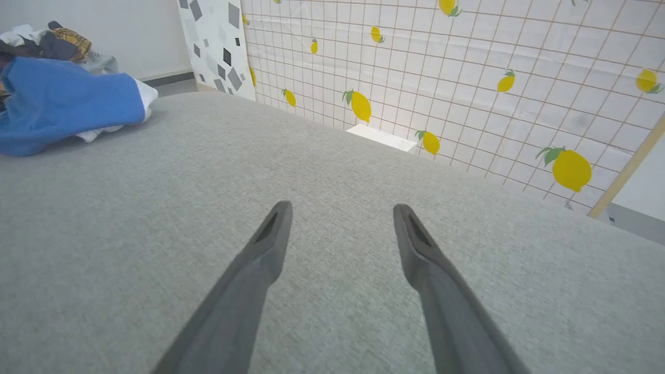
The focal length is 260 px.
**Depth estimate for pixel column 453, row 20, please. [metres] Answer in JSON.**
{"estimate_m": 0.597}

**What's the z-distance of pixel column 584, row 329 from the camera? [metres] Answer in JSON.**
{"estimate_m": 0.126}

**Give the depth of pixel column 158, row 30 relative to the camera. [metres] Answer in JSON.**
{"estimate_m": 1.558}

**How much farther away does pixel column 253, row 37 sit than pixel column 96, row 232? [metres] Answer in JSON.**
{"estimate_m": 0.861}

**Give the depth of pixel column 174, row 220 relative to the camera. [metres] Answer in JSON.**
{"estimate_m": 0.179}

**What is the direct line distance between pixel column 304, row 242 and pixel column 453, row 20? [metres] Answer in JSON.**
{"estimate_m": 0.680}

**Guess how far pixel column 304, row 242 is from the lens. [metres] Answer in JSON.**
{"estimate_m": 0.166}

